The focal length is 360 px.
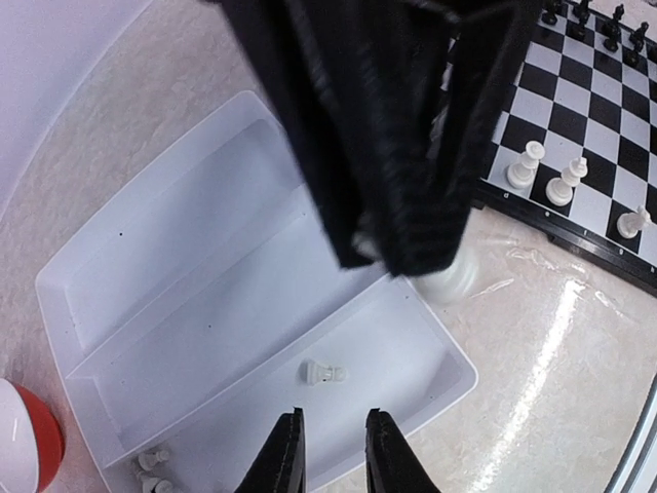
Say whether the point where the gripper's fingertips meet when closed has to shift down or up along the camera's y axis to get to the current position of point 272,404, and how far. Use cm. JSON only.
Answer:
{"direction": "down", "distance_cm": 5.4}

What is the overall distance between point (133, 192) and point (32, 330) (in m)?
0.205

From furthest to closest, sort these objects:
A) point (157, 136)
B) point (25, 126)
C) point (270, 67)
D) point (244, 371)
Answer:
point (25, 126) → point (157, 136) → point (244, 371) → point (270, 67)

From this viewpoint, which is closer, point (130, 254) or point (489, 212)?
point (489, 212)

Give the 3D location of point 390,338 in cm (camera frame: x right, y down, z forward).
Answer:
(3.9, 5.8, 22.4)

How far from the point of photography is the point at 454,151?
0.062 m

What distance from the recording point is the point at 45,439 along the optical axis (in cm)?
20.9

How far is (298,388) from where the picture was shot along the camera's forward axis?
8.88 inches

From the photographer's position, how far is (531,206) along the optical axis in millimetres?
216

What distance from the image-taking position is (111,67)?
38.3 centimetres

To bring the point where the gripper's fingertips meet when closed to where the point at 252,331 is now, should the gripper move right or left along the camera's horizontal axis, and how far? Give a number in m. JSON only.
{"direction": "left", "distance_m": 0.055}

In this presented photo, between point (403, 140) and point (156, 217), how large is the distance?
286mm

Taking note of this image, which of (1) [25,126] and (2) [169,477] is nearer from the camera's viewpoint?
(2) [169,477]

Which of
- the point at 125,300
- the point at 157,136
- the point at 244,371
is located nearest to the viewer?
the point at 244,371

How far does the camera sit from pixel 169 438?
0.231m

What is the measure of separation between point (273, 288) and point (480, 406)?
161mm

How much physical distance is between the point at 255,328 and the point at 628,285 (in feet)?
0.898

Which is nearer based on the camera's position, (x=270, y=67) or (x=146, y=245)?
(x=270, y=67)

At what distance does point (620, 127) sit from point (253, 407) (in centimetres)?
35.4

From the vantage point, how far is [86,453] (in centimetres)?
24.0

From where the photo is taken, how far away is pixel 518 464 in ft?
0.606

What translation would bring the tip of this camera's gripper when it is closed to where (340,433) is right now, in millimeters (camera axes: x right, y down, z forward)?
(6, 69, 117)

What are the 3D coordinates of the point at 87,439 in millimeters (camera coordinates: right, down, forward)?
(-186, 148, 208)

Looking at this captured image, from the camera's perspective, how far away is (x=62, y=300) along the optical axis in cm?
27.9

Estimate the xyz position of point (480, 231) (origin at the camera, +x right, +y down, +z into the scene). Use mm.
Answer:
(104, -11, 235)

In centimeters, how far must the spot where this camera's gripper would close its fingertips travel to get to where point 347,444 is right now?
13.7

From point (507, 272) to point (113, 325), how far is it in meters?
0.311
